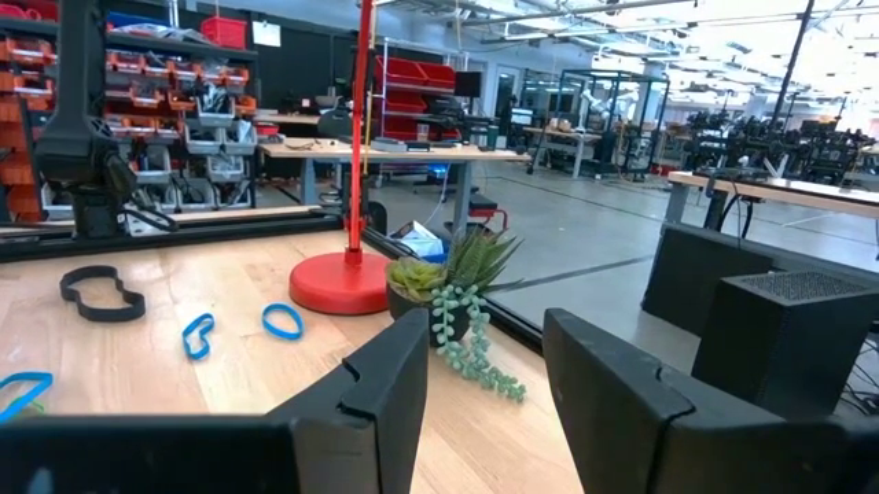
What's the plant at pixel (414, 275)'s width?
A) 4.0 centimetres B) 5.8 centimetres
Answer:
B)
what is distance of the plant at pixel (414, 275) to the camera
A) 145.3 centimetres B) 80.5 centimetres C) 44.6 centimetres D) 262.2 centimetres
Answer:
C)
